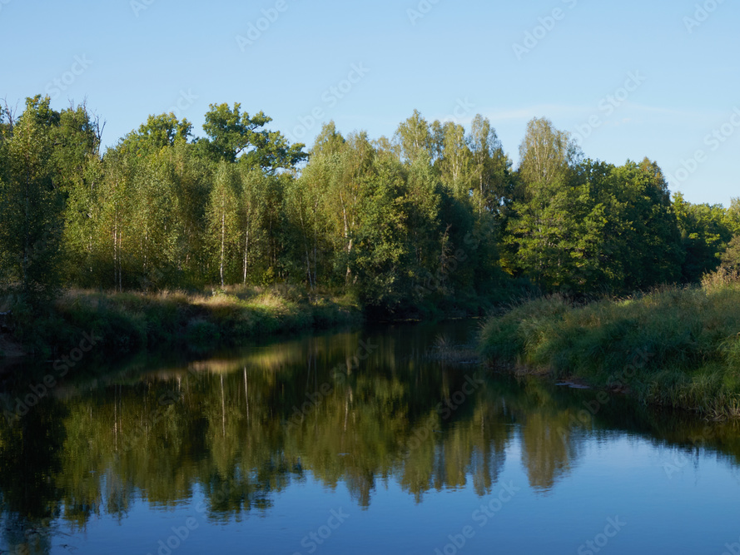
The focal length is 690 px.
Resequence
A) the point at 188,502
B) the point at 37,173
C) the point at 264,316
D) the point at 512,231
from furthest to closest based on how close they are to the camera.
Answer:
1. the point at 512,231
2. the point at 264,316
3. the point at 37,173
4. the point at 188,502

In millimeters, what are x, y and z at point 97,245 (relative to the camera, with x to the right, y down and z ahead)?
(-14266, -1658, 36193)

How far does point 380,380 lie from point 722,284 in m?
11.4

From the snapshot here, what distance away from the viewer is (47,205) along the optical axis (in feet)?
85.0

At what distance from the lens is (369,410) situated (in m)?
17.0

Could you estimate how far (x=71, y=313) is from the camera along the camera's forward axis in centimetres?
2779

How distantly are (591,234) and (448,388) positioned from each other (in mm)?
41738

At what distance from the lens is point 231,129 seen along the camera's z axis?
7029 centimetres

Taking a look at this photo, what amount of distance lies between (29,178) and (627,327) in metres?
21.4

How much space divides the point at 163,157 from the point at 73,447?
39.9 metres

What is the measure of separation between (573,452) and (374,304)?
35.1 metres

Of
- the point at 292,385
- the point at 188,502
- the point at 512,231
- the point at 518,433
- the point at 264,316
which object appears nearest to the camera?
the point at 188,502

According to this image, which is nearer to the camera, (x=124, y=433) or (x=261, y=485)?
(x=261, y=485)

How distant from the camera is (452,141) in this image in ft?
206

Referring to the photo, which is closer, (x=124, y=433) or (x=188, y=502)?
(x=188, y=502)

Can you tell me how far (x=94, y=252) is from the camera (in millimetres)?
36131

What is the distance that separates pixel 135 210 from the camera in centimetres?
3773

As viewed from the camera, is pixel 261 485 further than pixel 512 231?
No

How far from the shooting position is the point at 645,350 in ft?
54.7

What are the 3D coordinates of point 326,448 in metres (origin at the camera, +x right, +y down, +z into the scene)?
(-0.82, 3.25, 13.08)

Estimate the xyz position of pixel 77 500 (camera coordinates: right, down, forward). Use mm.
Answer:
(-4192, 3200, 9907)

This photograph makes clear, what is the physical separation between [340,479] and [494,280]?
51417 mm

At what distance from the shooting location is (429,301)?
52.4 m
